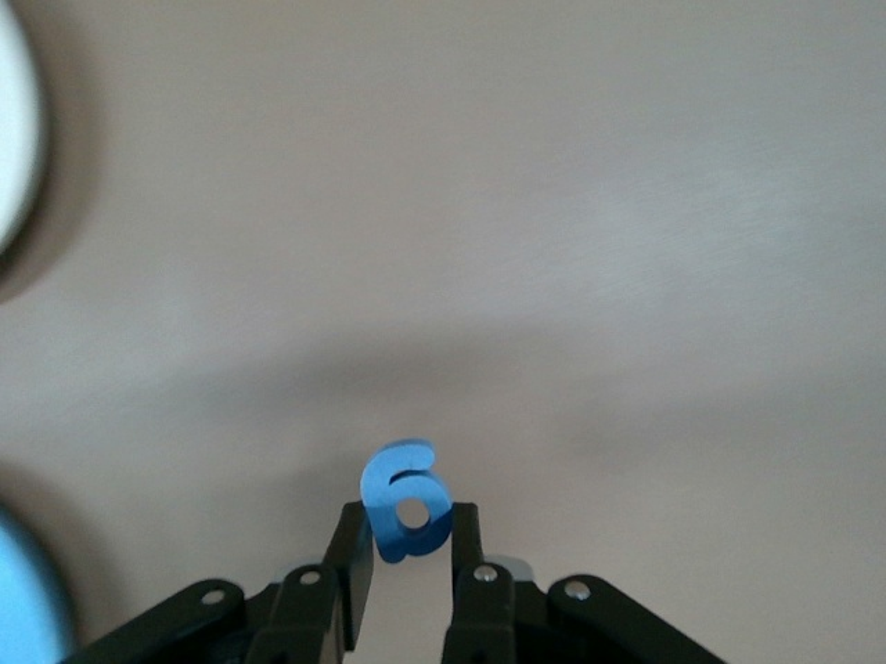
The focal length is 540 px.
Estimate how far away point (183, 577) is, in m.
0.270
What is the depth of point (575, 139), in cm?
24.3
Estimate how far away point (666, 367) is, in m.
0.242
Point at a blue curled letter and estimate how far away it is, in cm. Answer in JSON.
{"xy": [398, 473], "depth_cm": 15.2}
